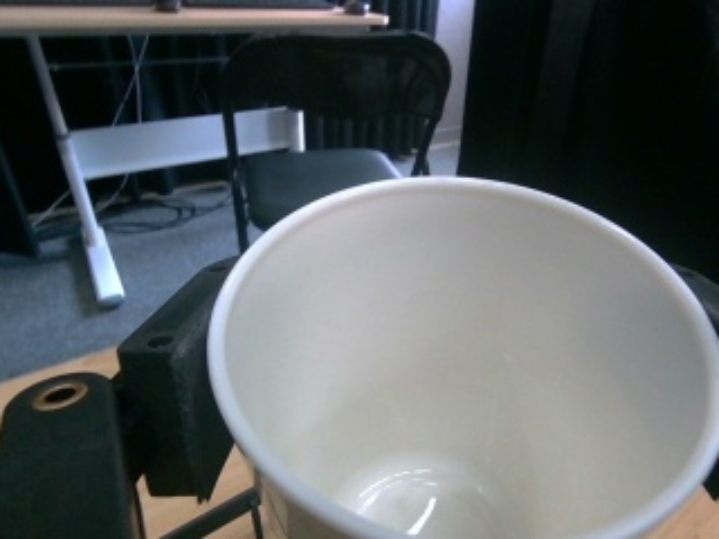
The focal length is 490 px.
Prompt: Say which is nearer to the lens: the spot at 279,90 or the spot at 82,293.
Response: The spot at 279,90 is closer to the camera.

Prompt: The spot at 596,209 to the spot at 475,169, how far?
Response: Roughly 0.37m in a straight line.

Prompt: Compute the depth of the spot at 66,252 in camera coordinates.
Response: The depth is 1.68m.

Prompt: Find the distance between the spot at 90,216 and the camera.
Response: Maybe 1.61m.

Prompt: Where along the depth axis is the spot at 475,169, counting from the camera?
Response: Roughly 1.44m from the viewpoint.

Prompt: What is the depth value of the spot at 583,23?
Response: It's 1.18m away.

